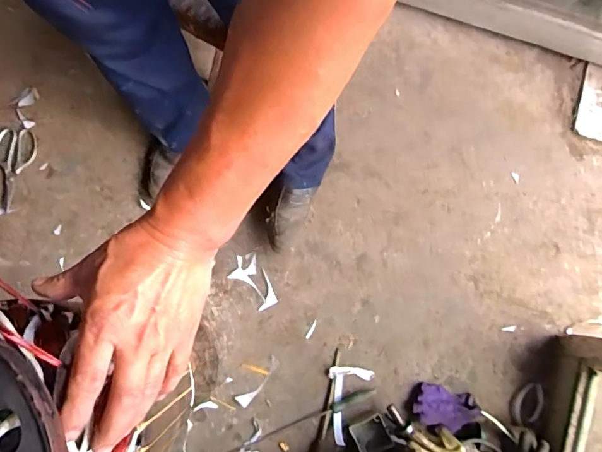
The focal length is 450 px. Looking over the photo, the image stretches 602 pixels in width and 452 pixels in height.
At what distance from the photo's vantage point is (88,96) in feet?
3.49

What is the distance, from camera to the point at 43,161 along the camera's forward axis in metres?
1.04

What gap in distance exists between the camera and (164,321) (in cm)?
32.6

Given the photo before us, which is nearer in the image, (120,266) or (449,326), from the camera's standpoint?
(120,266)

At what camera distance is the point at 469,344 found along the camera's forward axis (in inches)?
39.63

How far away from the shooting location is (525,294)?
3.343ft

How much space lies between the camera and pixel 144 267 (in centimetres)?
31.8

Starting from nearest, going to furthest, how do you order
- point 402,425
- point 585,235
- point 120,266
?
point 120,266
point 402,425
point 585,235

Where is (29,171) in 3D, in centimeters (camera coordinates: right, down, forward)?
(-62.5, -12.6, 103.6)

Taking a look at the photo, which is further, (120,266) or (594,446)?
(594,446)

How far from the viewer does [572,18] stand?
1064 millimetres

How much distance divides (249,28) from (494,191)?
0.94 meters

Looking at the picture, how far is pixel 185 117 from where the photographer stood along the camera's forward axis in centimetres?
95.1

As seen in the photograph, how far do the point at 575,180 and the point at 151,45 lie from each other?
96.5 centimetres

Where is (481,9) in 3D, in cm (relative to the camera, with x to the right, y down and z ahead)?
(45.5, -54.7, 113.4)

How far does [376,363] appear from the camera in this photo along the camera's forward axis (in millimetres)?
997

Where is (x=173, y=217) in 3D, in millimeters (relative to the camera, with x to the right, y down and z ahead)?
(-88, -6, 310)

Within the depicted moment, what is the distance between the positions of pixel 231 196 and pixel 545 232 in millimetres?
949

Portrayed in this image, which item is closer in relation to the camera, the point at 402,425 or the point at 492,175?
the point at 402,425

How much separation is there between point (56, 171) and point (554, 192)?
1.17 m

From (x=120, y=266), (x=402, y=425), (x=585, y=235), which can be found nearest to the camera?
(x=120, y=266)

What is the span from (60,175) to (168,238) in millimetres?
865

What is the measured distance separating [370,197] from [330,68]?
816 millimetres
